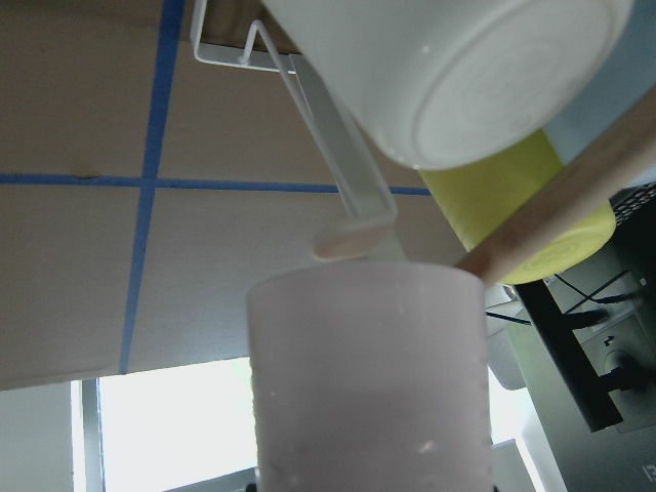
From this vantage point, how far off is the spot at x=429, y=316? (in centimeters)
Depth: 10.0 cm.
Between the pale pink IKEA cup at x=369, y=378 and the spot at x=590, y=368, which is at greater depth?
the spot at x=590, y=368
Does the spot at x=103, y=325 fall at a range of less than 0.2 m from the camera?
No.
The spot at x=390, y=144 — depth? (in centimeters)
It's 10.1 cm away.
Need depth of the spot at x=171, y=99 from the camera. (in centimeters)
It's roughly 27.2 cm from the lens.
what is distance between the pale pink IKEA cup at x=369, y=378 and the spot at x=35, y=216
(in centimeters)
Roughly 31.4 cm in a straight line.
